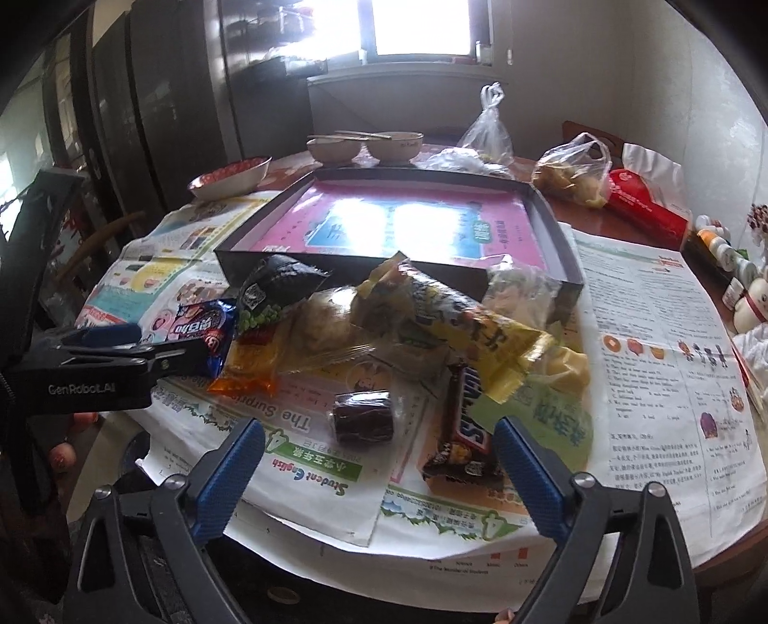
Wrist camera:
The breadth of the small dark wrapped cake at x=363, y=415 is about 0.029 m.
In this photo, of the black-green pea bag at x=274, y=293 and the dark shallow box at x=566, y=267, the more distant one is the dark shallow box.
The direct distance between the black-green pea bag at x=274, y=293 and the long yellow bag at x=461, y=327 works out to 0.109 m.
